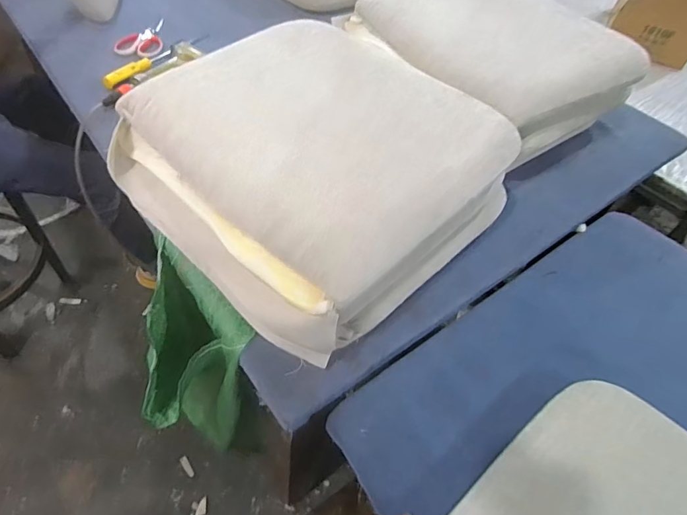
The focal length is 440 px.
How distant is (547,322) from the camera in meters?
0.706

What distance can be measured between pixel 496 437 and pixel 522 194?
44.5 cm

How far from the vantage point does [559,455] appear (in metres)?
0.491

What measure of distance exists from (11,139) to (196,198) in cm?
72.5

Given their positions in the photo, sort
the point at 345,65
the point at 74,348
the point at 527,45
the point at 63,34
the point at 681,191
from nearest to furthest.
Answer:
the point at 345,65
the point at 527,45
the point at 63,34
the point at 681,191
the point at 74,348

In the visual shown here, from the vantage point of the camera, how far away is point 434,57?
2.469 ft

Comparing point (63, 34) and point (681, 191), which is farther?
point (681, 191)

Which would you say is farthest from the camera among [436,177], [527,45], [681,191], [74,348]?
[74,348]

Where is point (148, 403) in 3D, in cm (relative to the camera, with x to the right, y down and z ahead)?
(-29.5, 22.1, 64.5)

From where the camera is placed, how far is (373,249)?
45.7cm

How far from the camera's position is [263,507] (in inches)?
42.75

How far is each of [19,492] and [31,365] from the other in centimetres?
35.5

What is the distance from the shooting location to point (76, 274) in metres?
1.421

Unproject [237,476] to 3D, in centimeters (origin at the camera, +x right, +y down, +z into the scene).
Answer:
(-27.9, 57.7, 113.2)

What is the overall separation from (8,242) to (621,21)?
2.192 metres

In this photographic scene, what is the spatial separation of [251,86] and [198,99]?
74 mm

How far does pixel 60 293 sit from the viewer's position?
138.0 centimetres

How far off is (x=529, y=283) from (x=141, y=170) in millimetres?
633

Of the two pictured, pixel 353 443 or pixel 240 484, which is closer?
pixel 353 443

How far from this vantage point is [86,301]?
1.377 metres

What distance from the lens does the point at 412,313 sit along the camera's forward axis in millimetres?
601

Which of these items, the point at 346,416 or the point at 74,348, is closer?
the point at 346,416

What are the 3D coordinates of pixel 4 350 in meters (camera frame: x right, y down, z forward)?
(-0.976, 0.267, 1.212)
